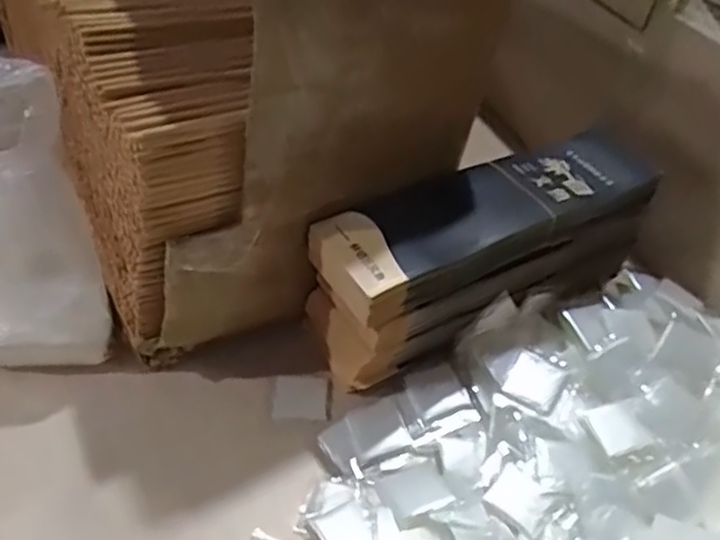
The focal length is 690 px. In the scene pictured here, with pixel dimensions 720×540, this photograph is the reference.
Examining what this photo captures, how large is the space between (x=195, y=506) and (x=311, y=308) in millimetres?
171

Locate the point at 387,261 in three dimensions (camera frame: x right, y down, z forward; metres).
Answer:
(0.018, -0.006, 0.451)

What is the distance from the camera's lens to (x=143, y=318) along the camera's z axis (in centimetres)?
47.9

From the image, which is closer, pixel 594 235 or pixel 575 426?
pixel 575 426

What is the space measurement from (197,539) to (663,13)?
562 millimetres

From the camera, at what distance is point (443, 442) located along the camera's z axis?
0.490 meters

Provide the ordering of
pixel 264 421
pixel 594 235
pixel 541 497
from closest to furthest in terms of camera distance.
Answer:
pixel 541 497 → pixel 264 421 → pixel 594 235

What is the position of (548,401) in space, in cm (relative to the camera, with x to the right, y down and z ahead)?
(13.6, 9.5, 49.9)

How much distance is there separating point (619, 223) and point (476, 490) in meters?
0.247

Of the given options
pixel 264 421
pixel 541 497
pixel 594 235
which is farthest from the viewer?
pixel 594 235

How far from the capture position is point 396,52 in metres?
0.432

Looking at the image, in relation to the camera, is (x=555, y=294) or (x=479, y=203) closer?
(x=479, y=203)

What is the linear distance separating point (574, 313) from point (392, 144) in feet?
0.666

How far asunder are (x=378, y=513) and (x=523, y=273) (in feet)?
0.697

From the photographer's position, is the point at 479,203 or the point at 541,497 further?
the point at 479,203

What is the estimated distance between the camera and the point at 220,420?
0.496 metres

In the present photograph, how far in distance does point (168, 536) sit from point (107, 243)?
0.694 ft

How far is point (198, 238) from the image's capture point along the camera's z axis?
0.437m

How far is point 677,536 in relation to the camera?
41.3 centimetres

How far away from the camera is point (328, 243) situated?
46.7cm

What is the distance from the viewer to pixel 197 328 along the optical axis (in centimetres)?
49.8

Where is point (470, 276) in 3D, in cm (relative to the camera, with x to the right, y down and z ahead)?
(7.7, 0.5, 49.0)

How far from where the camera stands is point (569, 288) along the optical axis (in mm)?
580
